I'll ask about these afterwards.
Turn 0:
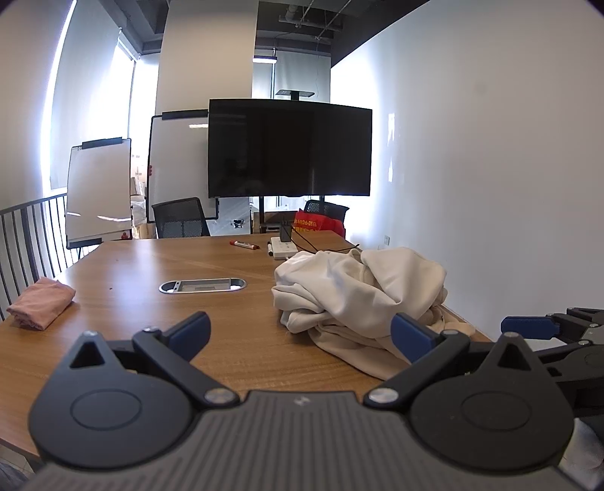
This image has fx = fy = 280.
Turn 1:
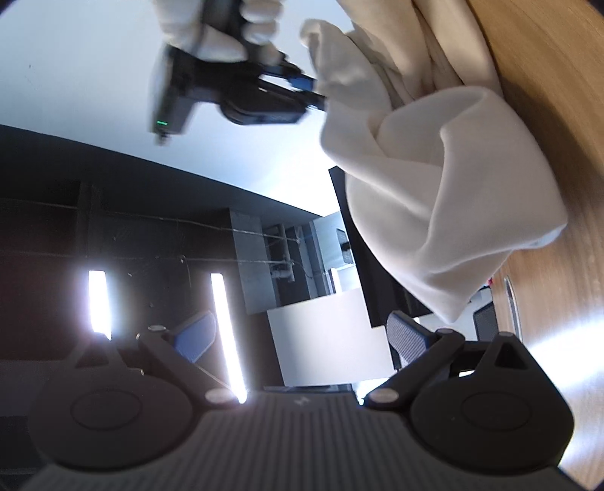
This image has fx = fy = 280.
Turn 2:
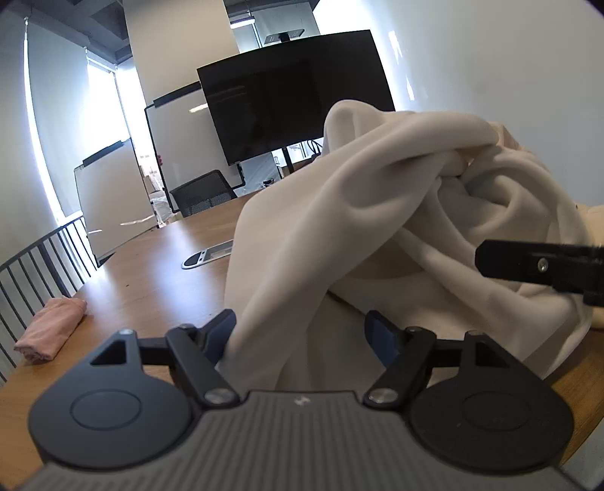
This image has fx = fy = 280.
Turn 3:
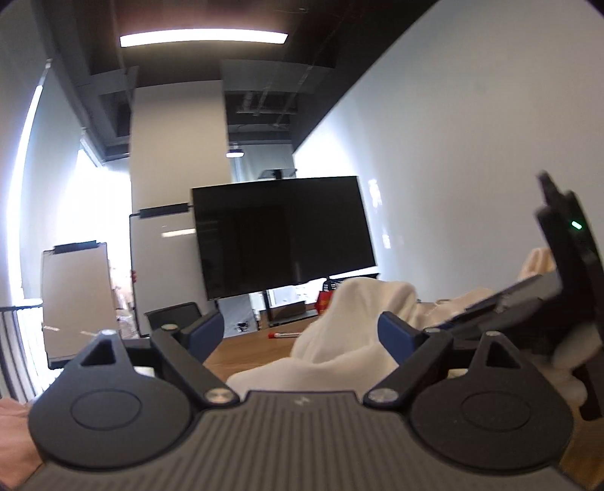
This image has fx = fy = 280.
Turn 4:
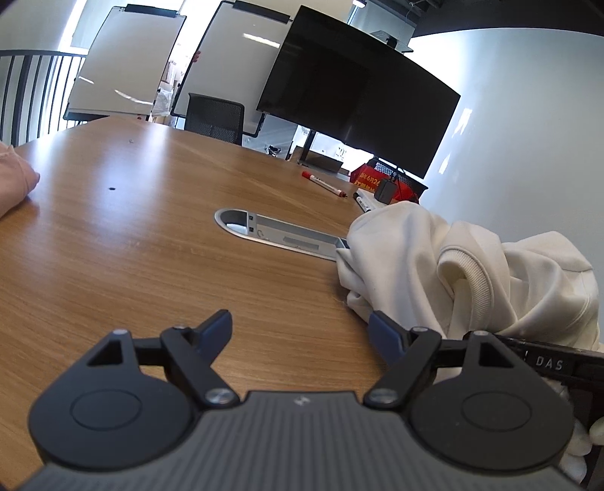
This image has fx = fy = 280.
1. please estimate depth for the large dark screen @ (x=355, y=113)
About 1.40 meters.
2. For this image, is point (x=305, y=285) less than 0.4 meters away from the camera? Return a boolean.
true
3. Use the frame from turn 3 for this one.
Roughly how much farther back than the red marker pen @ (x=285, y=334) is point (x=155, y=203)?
Roughly 0.82 meters farther from the camera.
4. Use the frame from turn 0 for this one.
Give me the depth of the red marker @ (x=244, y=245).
It's about 0.95 meters away.
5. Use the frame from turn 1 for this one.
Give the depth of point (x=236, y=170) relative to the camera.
It's roughly 2.17 meters from the lens.
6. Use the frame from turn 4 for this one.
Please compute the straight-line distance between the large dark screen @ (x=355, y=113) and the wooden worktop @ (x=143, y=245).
Looks like 1.44 meters.
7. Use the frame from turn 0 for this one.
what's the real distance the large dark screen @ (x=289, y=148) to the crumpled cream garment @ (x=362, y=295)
~1.46 meters
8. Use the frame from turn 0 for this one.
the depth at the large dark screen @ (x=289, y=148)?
About 1.65 meters from the camera.
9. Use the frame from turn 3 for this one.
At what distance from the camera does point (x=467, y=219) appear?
That's 1.41 meters.
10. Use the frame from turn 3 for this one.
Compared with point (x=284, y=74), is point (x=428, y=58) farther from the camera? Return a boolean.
false
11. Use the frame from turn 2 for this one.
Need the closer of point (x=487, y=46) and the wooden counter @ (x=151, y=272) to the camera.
The wooden counter @ (x=151, y=272) is the nearer one.
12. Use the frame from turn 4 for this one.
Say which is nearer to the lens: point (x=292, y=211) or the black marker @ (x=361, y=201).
Point (x=292, y=211) is closest.
